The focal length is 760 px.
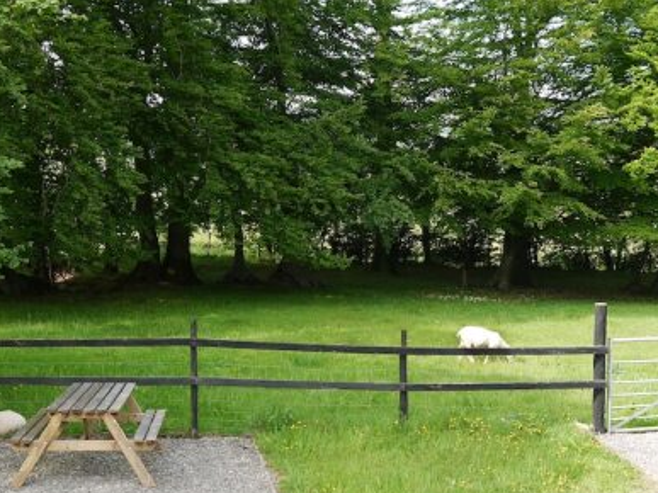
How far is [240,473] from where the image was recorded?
7.80m

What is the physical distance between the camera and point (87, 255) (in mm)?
18780

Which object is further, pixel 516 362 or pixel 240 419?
pixel 516 362

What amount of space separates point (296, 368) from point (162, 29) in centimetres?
1354

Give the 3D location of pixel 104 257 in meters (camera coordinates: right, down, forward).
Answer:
(-5.97, 0.29, 20.11)

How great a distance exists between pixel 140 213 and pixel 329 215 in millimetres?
5937

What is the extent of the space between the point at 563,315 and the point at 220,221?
32.7 ft

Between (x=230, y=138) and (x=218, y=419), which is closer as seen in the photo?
(x=218, y=419)

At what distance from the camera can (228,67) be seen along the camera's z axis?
2195cm

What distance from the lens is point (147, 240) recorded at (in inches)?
975

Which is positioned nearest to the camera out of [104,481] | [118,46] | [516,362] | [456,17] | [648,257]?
[104,481]

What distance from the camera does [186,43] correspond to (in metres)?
21.9

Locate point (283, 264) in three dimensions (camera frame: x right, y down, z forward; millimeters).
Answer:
(-1670, 641, 27487)

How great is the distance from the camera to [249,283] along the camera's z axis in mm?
27487

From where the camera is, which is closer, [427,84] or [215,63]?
[215,63]

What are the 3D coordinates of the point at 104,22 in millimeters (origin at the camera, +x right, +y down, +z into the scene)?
(-5677, -5654, 18995)

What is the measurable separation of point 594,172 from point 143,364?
20060 millimetres

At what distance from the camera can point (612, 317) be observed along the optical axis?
67.9ft

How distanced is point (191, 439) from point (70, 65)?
12.1m

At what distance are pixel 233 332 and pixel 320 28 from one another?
48.6 ft

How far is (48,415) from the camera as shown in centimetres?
750

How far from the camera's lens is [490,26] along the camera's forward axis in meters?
27.2

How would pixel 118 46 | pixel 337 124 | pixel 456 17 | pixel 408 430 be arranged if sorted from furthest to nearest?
1. pixel 456 17
2. pixel 337 124
3. pixel 118 46
4. pixel 408 430
